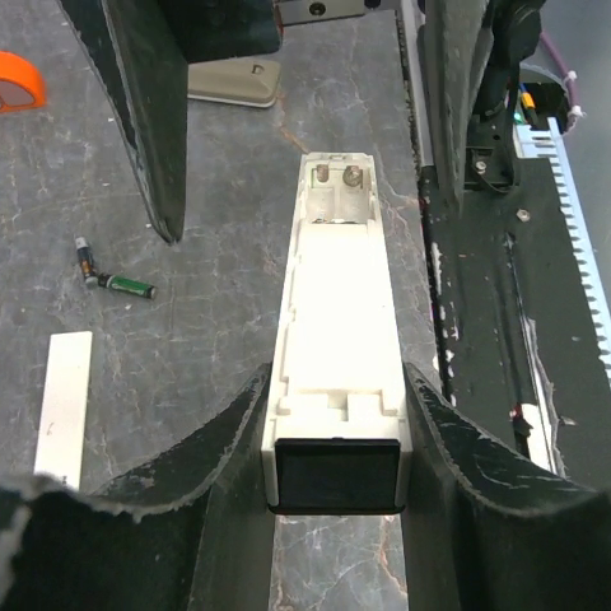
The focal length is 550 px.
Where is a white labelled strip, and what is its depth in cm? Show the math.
Location: (57, 461)
Opposite edges: (42, 405), (86, 410)
Size in pixels = √((86 - 42)² + (410 - 405)²) = 44 px
Real size ≈ 3.0 cm
Distance from the camera = focal length · real size / size in pixels = 550 · 3.0 / 44 = 37.5 cm
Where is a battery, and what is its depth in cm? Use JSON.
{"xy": [113, 283], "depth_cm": 40.1}
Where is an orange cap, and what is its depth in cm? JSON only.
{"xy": [1, 77], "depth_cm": 45.4}
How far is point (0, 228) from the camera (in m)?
0.427
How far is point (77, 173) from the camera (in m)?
0.454
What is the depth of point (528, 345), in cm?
39.4
